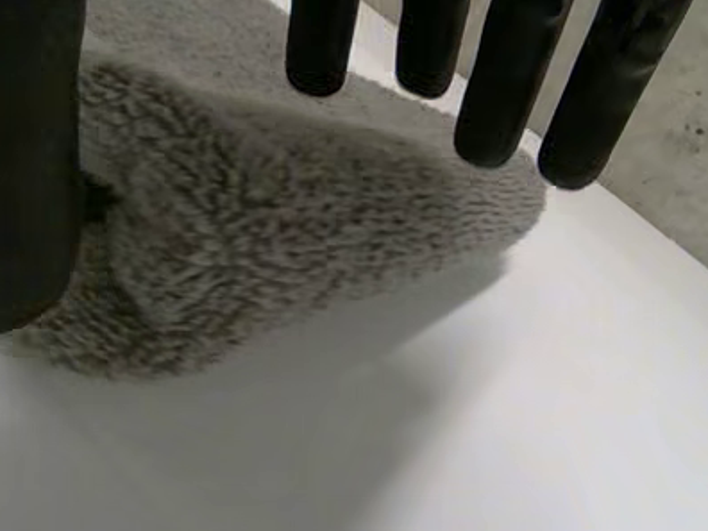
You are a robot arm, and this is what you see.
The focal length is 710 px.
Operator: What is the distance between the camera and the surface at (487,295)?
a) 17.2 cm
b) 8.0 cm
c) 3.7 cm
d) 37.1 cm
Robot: d) 37.1 cm
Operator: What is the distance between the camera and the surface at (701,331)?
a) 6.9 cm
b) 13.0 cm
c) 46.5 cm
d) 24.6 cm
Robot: c) 46.5 cm
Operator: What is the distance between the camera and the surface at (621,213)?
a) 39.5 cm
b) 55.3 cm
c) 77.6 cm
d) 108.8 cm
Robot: b) 55.3 cm
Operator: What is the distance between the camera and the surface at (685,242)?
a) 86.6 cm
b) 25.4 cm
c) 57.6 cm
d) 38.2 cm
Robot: c) 57.6 cm
